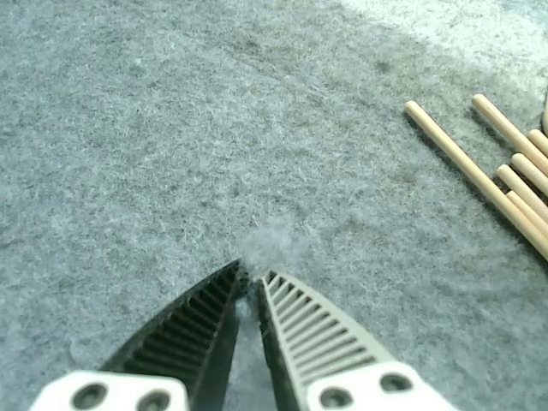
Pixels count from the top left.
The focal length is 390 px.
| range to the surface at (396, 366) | 80mm |
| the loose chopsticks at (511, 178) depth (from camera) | 173mm |
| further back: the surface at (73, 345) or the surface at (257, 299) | the surface at (73, 345) |
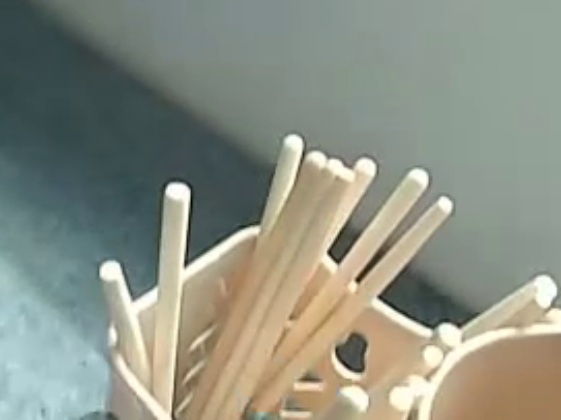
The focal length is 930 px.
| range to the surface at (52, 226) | 468mm |
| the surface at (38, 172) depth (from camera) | 496mm |
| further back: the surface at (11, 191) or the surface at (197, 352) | the surface at (11, 191) |
